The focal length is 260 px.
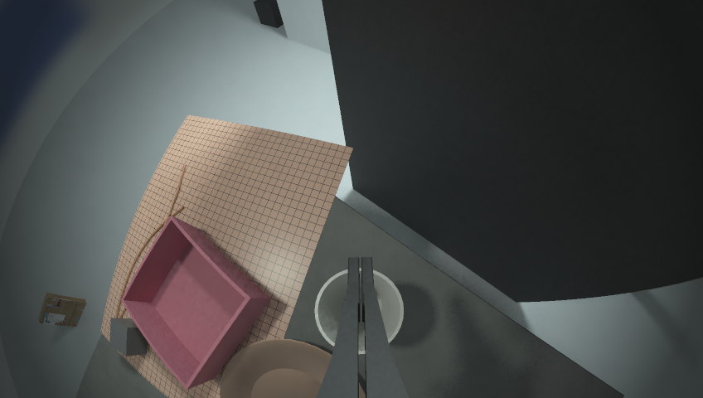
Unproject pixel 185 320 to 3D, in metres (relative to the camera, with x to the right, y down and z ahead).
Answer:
(-0.257, 0.188, 0.318)

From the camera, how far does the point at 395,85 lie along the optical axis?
47.2cm

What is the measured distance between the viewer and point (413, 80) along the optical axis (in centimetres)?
42.9

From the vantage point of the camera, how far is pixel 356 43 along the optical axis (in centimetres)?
43.5

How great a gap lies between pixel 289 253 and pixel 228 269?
0.291ft

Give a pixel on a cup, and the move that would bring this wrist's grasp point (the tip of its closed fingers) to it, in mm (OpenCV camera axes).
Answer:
[335, 301], offset (-23, 79, 145)

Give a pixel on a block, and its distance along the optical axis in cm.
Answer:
[127,337], 26.3 cm

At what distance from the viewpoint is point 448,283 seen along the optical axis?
321mm

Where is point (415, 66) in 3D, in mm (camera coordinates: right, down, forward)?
(109, -225, 398)

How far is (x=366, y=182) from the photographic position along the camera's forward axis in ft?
3.317

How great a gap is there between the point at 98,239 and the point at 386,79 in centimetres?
205.3

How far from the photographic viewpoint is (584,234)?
15.21 inches

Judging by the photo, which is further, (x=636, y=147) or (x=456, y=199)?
(x=456, y=199)

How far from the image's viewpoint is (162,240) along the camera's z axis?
0.306 m

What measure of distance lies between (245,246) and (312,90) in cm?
130.3

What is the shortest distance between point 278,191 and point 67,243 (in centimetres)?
241.7

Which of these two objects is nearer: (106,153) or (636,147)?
(636,147)

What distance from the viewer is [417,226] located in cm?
104.1

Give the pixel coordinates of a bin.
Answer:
[191, 303]
